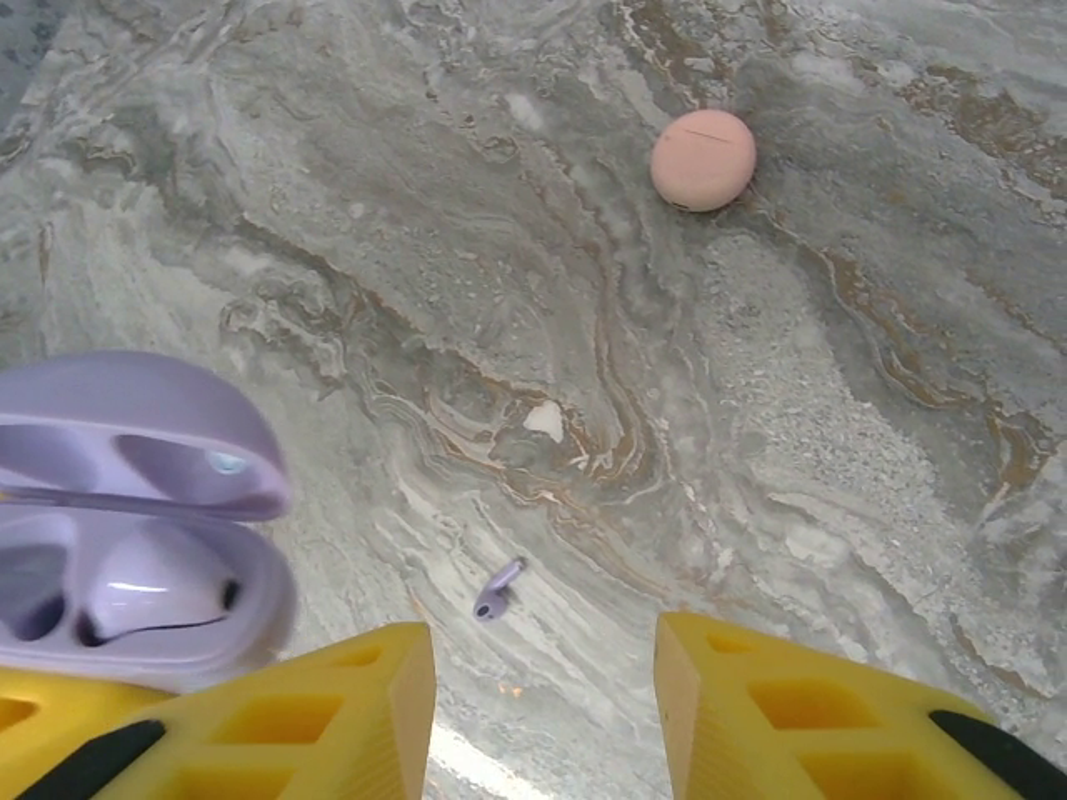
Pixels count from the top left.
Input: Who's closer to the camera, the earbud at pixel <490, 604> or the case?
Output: case
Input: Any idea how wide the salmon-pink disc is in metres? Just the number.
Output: 0.048
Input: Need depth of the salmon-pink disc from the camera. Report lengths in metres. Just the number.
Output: 0.305
